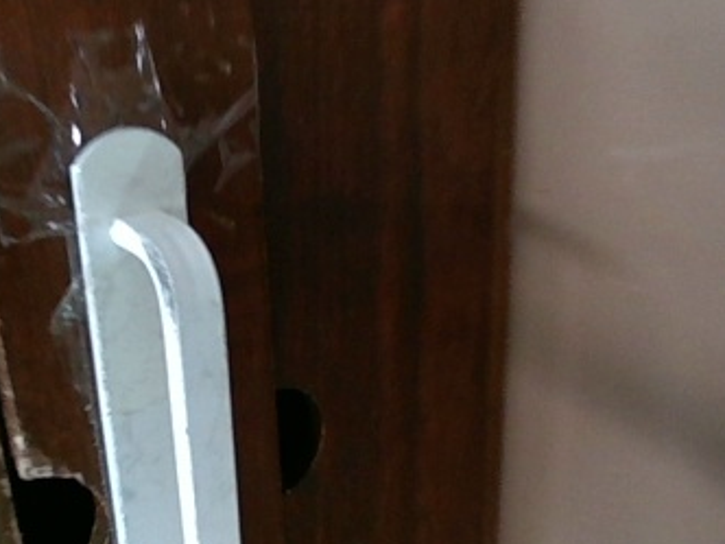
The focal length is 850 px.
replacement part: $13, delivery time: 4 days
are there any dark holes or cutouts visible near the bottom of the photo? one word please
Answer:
yes
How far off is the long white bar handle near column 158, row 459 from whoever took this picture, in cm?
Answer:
24.3
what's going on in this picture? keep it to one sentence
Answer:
it's a close-up of a silvery-white pull handle on dark reddish-brown wood, with clear plastic film around it and a plain pale surface off to the right.
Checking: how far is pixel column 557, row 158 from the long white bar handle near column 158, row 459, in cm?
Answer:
18.0
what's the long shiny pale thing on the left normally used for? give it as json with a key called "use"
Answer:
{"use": "gripping to pull something like a door open or closed"}
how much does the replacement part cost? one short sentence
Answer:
the replacement part costs $13.
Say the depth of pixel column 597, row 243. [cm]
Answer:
31.4
